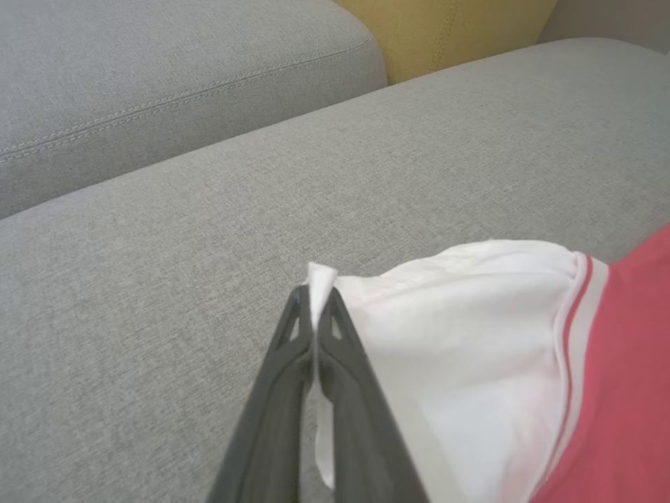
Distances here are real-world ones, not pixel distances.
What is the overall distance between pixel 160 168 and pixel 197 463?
18.6cm

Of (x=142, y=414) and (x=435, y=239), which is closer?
(x=142, y=414)

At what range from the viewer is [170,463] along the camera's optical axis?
0.110 m

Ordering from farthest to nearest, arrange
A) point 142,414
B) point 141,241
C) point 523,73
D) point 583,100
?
point 523,73, point 583,100, point 141,241, point 142,414

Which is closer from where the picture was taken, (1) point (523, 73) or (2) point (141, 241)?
(2) point (141, 241)

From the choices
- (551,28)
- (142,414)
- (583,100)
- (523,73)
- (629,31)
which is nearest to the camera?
(142,414)

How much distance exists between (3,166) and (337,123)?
0.928 feet

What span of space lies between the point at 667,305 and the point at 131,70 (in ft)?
1.438

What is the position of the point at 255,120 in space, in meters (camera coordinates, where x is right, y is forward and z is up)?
(-0.090, 0.382, 0.147)

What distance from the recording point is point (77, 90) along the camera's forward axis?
0.977 feet

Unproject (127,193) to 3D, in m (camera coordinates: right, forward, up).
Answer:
(-0.128, 0.203, 0.036)

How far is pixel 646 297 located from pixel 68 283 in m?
0.276

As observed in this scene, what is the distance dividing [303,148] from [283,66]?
210 millimetres

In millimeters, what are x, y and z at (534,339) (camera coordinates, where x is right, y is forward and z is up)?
(81, 141, -36)

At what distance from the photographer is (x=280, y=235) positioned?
0.588 feet

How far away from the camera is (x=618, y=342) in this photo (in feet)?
0.482

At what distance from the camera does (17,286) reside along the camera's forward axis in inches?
5.93

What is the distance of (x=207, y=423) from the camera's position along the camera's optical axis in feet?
0.392

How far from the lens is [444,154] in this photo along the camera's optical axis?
0.775 feet

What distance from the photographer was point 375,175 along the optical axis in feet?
0.716

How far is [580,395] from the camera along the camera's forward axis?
0.430 ft

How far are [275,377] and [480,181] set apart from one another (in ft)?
0.637
